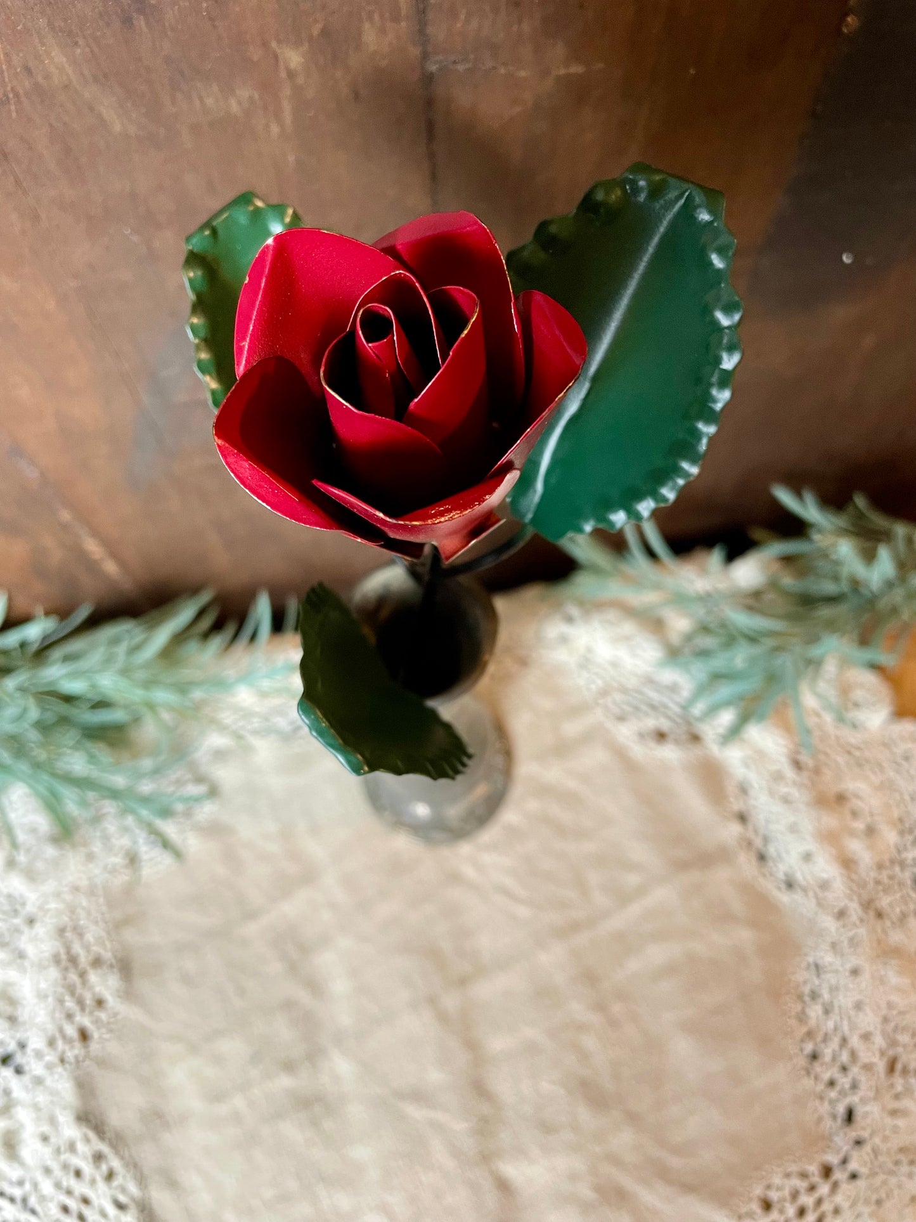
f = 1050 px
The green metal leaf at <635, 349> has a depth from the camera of 24.8 cm.
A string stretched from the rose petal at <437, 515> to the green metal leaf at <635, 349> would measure 7.7 cm.
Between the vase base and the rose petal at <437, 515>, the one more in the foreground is the rose petal.
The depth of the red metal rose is 20.9 cm.
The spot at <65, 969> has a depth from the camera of 37.2 cm.
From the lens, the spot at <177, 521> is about 40.3 cm away.
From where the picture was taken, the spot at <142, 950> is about 38.1 cm away.
